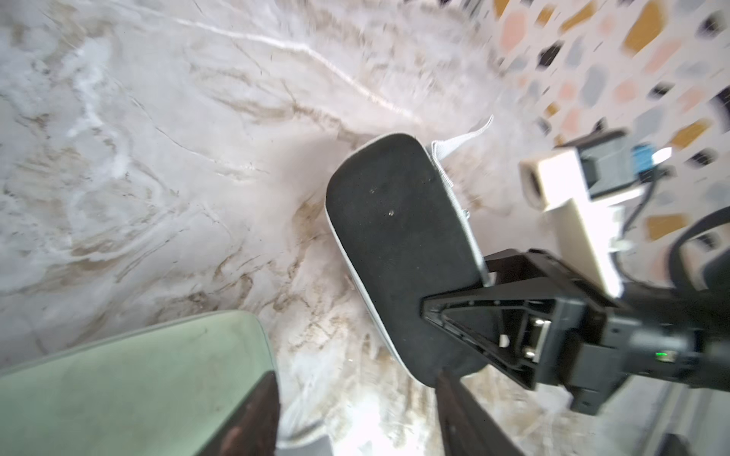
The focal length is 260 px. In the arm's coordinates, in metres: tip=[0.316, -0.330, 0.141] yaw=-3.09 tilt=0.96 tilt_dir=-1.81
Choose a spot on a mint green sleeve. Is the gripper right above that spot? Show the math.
Mint green sleeve: at (130, 379)
Going straight down, the gripper lands at: (300, 372)
Error right in the picture ≈ -0.098 m
Error up in the picture ≈ -0.001 m
Picture right, in the arm's axes = (cos(yaw), sin(yaw)) = (cos(-3.09), sin(-3.09)) = (-0.999, -0.052)
Picture up, in the arm's axes = (-sin(yaw), cos(yaw)) = (0.052, -0.999)
Move = error right × picture right + error up × picture up = -0.098 × (-0.999, -0.052) + (-0.001) × (0.052, -0.999) = (0.098, 0.006) m
New position = tip + move = (0.316, -0.330) + (0.098, 0.006) = (0.414, -0.324) m
Length of the move = √(0.098² + 0.006²) = 0.098 m
Lined up (within 0.02 m)? 0.098 ≥ 0.02, so no
